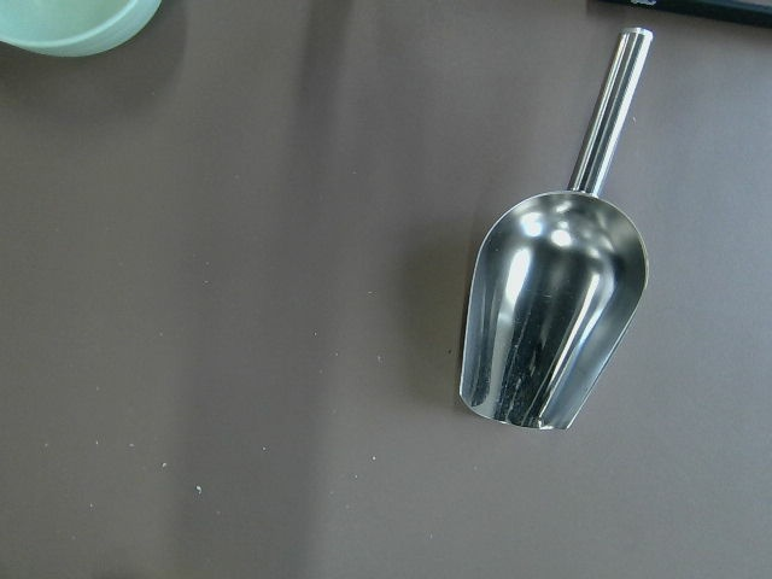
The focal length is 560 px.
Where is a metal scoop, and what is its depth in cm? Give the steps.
Pixel: (561, 268)
Endpoints: (521, 201), (647, 264)
Span in pixels = √((647 - 521)² + (264 - 201)²) = 141 px
Real span ≈ 7.9 cm
Distance from the camera = focal length · real span / span in pixels = 560 · 7.9 / 141 = 31.4 cm
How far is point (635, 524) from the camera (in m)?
0.354
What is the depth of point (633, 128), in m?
0.358
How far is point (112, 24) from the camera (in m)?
0.305
